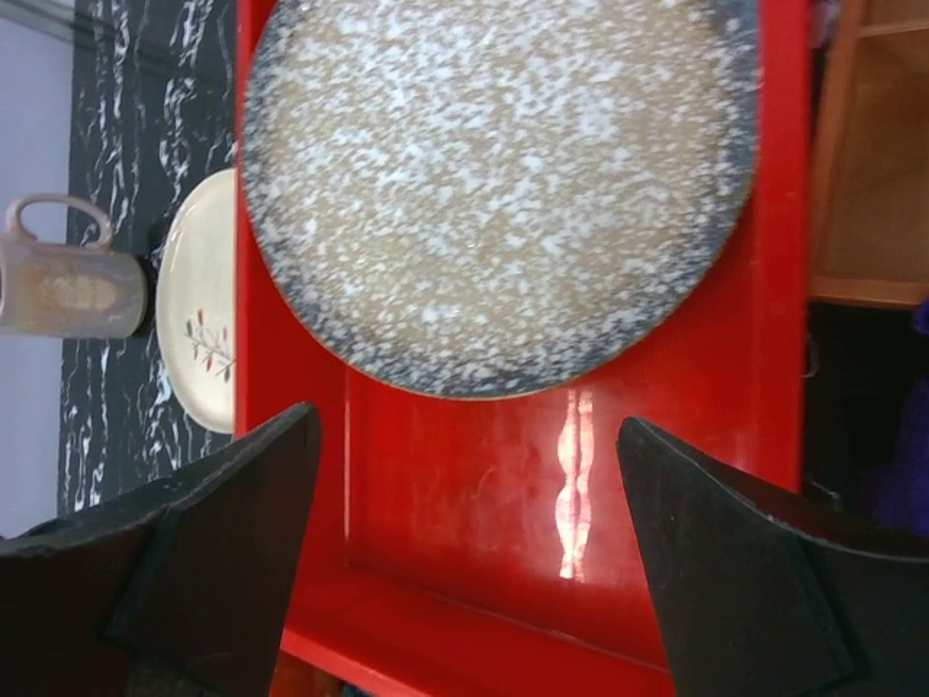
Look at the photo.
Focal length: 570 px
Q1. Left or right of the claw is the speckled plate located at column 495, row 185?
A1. Right.

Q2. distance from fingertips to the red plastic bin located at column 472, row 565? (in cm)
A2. 20.9 centimeters.

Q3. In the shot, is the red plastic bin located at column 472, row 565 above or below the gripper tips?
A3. Below.

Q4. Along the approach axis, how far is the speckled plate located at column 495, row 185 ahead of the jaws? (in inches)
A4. 6.6 inches.

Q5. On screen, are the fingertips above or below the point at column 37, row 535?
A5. Above.

